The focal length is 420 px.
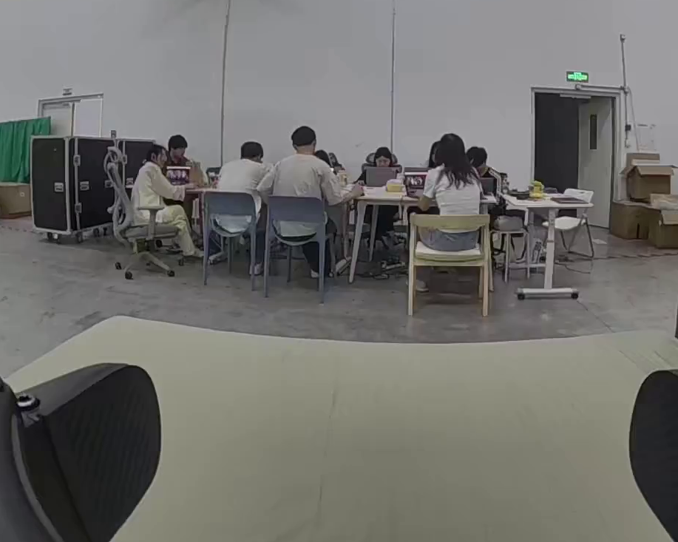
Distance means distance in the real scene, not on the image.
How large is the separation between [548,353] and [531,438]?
17.50 inches

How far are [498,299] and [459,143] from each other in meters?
1.251

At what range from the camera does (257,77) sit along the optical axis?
5.694 metres

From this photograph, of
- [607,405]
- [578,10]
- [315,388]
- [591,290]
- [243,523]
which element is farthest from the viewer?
[578,10]

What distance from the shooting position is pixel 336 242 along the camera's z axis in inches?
151.25

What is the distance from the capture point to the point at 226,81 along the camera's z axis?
5778 millimetres

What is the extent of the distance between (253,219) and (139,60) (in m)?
4.664

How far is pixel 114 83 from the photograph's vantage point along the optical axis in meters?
6.051

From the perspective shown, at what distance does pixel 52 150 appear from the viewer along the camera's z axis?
4277mm

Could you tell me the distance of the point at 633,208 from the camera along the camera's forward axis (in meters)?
4.727

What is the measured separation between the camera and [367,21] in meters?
5.250

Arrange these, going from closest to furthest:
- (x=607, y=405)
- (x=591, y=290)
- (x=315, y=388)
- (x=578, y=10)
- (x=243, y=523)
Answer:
(x=243, y=523) → (x=607, y=405) → (x=315, y=388) → (x=591, y=290) → (x=578, y=10)

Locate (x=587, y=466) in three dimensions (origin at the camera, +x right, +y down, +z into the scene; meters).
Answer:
(0.458, 0.415, 0.690)

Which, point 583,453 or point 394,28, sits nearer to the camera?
point 583,453

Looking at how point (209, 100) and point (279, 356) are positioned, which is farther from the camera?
point (209, 100)

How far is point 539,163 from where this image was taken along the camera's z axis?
6.047 metres

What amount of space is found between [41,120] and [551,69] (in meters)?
8.785

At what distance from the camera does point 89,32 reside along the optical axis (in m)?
5.889

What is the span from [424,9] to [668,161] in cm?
462.4

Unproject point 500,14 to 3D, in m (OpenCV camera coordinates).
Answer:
(2.308, -3.650, 4.938)

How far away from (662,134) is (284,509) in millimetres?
7165

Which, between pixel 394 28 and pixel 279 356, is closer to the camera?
pixel 279 356

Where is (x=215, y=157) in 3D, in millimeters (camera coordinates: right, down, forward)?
(-1910, -1637, 6097)
